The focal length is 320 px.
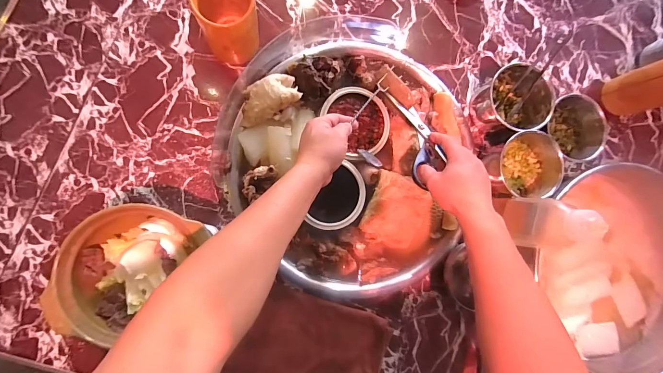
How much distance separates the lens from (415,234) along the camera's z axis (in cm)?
56.6

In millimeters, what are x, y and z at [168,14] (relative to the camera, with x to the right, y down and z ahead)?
(-274, -288, 529)

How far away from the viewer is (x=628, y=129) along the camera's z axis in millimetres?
667

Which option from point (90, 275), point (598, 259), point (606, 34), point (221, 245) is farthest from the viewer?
point (606, 34)

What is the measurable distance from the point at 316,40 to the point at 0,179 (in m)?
0.542

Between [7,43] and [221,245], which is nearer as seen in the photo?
[221,245]

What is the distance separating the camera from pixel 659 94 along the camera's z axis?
572 millimetres

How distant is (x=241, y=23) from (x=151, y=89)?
194 mm

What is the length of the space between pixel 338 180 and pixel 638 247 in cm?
61.9

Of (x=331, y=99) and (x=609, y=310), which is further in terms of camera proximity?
(x=609, y=310)

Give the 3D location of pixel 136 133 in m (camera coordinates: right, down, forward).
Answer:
(-0.313, -0.085, 0.509)

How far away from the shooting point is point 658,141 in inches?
27.02

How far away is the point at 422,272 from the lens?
22.66 inches

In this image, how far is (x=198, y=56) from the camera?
0.533 meters

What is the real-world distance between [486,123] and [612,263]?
0.358 m

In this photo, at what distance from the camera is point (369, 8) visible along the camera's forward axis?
0.585m

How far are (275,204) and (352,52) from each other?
344 millimetres

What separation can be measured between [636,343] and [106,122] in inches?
39.71

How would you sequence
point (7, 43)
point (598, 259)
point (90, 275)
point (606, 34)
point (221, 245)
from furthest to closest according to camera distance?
point (606, 34)
point (598, 259)
point (7, 43)
point (90, 275)
point (221, 245)

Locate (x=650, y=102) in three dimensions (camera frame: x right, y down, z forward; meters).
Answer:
(0.602, -0.159, 0.602)

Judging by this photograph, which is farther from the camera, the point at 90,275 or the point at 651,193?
the point at 651,193

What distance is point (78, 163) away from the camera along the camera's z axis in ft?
1.624

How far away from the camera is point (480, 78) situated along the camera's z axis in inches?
24.36
